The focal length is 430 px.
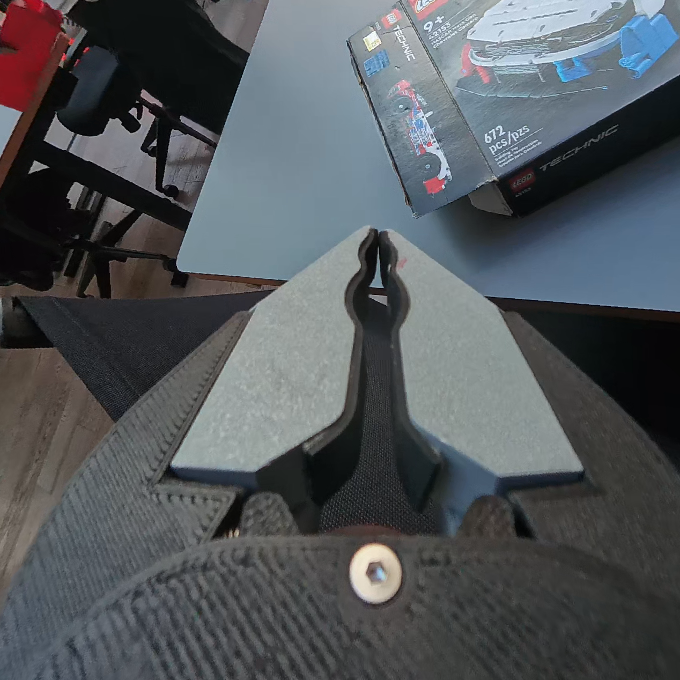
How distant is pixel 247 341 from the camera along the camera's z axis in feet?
0.299

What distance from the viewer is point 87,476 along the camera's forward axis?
0.235 feet

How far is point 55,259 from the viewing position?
1746mm

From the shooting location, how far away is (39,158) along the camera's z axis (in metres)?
1.431

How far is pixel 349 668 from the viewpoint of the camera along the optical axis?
0.049 metres

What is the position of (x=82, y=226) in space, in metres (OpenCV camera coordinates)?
(-1.084, -0.516, 1.896)

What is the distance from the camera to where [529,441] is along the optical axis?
0.070 metres

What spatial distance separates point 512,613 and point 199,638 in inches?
1.30

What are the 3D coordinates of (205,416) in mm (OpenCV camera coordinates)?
(-22, 11, 78)

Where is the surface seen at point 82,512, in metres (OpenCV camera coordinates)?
(-0.035, 0.022, 0.068)

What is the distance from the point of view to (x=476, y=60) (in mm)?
332

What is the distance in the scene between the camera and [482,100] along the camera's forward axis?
32.1 cm

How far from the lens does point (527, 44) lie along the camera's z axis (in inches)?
12.09
